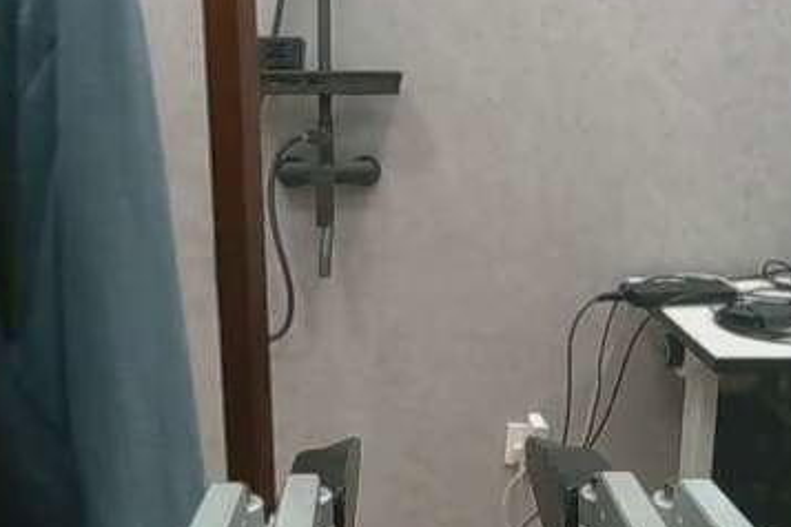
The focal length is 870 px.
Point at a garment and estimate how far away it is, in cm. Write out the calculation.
Location: (100, 339)
Opposite edges: (11, 299), (176, 273)
Size in pixels = sqrt((176 - 11)^2 + (299 - 273)^2) = 167 px
True size: about 7.5 cm
Distance = focal length * true size / size in pixels = 870 * 7.5 / 167 = 39.1 cm
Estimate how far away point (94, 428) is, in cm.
37.8
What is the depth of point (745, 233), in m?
1.68
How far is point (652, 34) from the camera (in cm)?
160.1
